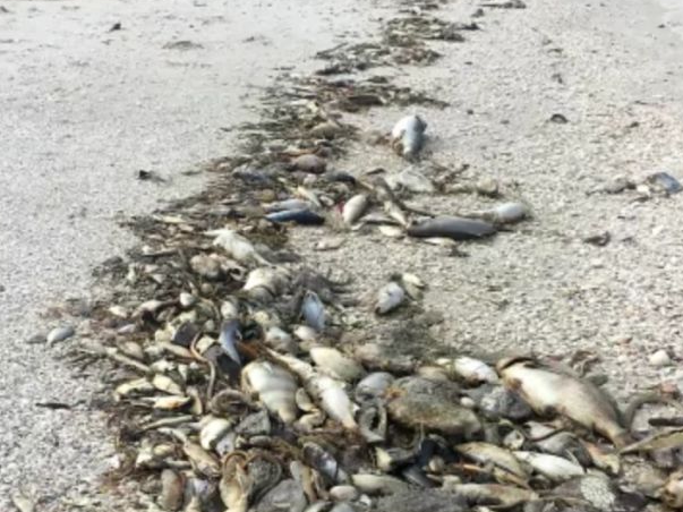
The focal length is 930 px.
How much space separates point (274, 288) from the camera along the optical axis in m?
4.23

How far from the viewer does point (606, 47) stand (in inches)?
396

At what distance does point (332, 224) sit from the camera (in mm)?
5162

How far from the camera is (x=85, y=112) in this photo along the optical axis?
7.29 metres

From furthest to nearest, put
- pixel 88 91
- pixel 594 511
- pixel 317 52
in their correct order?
pixel 317 52, pixel 88 91, pixel 594 511

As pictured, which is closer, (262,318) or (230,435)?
(230,435)

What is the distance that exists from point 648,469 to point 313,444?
1080 millimetres

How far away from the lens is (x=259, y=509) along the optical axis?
2.75 meters

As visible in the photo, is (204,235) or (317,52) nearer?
(204,235)

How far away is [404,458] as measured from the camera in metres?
2.98

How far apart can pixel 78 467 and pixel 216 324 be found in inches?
42.5

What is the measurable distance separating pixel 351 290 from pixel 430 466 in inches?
59.1

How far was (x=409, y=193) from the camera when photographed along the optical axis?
5.58 meters

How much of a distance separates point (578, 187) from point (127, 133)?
10.5 ft

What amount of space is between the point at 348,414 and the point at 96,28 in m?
8.51

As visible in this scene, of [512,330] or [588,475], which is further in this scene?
[512,330]

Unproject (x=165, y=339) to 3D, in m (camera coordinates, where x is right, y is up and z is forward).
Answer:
(-0.72, -0.34, 3.85)

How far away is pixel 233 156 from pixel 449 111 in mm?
1984

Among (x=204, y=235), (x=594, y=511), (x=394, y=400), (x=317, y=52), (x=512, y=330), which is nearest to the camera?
(x=594, y=511)

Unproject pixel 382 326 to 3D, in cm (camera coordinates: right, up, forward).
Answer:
(18, -30, 400)

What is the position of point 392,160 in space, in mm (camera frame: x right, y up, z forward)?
(341, 638, 6265)

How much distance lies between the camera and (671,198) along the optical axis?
17.8 ft

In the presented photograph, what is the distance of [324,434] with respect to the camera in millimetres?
3126
